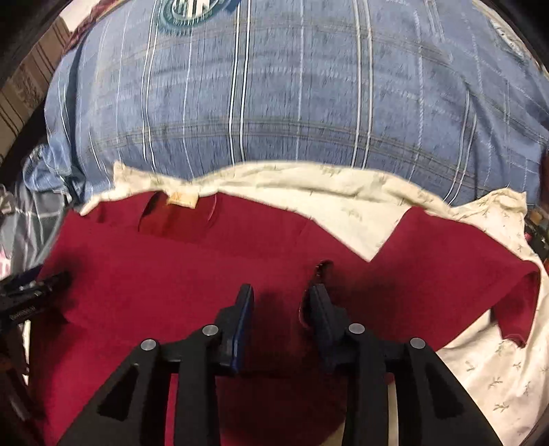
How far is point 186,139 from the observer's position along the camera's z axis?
25.0 centimetres

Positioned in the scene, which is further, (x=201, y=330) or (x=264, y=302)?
(x=264, y=302)

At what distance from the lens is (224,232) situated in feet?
0.665

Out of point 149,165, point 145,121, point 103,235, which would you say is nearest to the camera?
point 103,235

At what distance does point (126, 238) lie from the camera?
183 mm

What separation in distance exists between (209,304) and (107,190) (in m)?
0.353

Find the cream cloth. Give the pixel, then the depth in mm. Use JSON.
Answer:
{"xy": [343, 195], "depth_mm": 247}

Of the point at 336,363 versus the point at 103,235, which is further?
the point at 103,235

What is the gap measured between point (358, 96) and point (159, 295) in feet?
0.943

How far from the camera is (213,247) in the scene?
19.0cm

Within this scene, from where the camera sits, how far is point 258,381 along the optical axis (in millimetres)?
108

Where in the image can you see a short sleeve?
(480, 284)

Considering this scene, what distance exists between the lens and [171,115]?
0.234 meters

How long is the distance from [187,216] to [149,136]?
160 millimetres

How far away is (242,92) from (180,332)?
0.261 metres

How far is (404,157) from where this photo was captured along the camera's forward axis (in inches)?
8.61

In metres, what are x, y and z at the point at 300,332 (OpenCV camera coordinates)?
(0.015, 0.064, 0.129)

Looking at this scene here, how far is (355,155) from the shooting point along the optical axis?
0.766 ft

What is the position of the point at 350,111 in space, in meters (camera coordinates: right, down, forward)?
(0.085, -0.145, 0.208)
